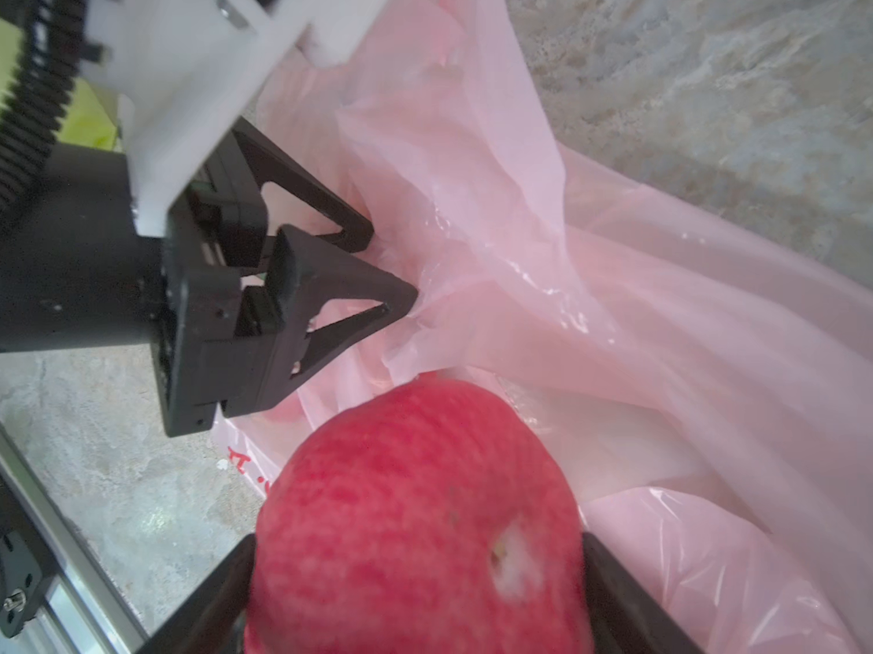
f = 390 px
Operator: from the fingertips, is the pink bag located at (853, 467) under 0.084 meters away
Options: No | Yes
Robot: No
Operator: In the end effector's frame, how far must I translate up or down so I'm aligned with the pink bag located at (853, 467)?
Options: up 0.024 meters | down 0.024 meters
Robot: down 0.024 meters
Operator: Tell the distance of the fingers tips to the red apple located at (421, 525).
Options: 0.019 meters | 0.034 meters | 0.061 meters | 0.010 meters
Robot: 0.034 meters
